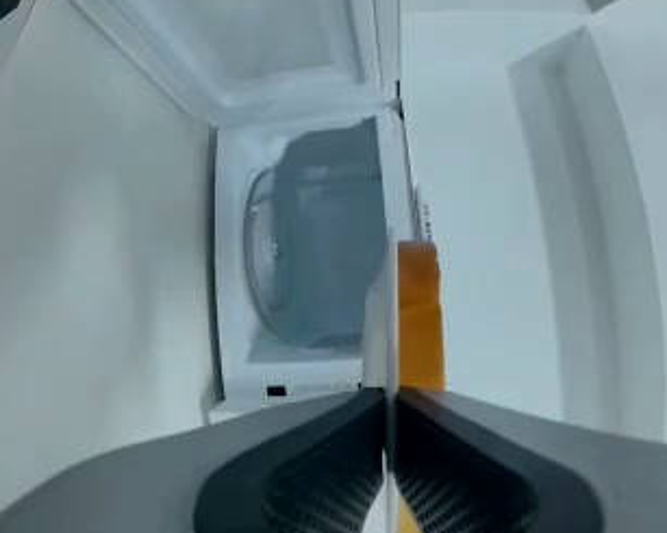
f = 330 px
Input: How far does the spot at pixel column 114, row 79 sit from the spot at pixel column 555, row 186?
(A) 102.9 inches
(B) 57.1 inches
(C) 31.7 inches
Output: C
Input: nearer the camera? the spot at pixel column 533, row 81 or the spot at pixel column 355, row 59
(A) the spot at pixel column 533, row 81
(B) the spot at pixel column 355, row 59
Output: B
Input: How far from the camera would you say the spot at pixel column 600, row 386 is?
(A) 22.9 inches
(B) 10.5 inches
(C) 2.2 inches
(D) 4.8 inches
Output: A
Input: What's the camera depth reading for the spot at pixel column 555, row 186?
(A) 24.7 inches
(B) 11.9 inches
Output: A
Input: Does the spot at pixel column 170, row 320 fall at a range of less than 8 inches from the camera?
(A) Yes
(B) No
Output: B
Input: Find the real distance, not the image one, between the spot at pixel column 657, row 20 and the spot at pixel column 355, row 59.
(A) 31.6 inches
(B) 18.9 inches
Output: A
Input: Estimate the real-world distance between the spot at pixel column 170, row 320 and the spot at pixel column 533, row 81.
(A) 18.7 inches
(B) 35.4 inches
Output: B
Input: distance camera the spot at pixel column 657, row 20
(A) 15.6 inches
(B) 9.0 inches
Output: A
